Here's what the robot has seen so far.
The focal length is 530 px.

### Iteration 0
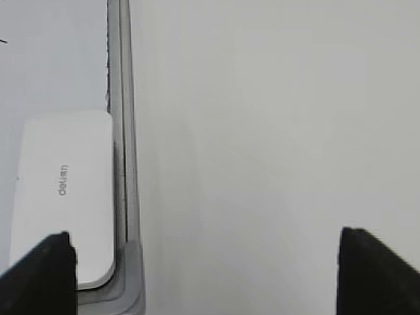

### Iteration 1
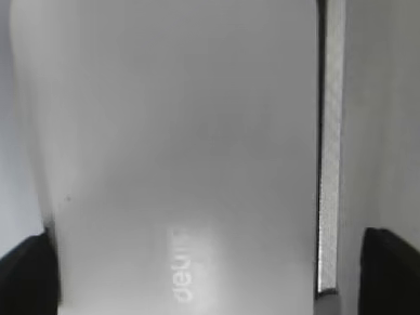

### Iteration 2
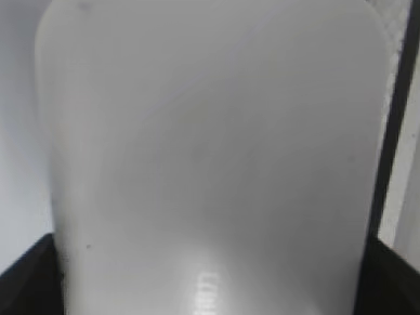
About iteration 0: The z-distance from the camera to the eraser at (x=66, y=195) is 33.0 centimeters.
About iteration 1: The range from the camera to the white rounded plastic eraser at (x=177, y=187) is 11.2 centimeters.
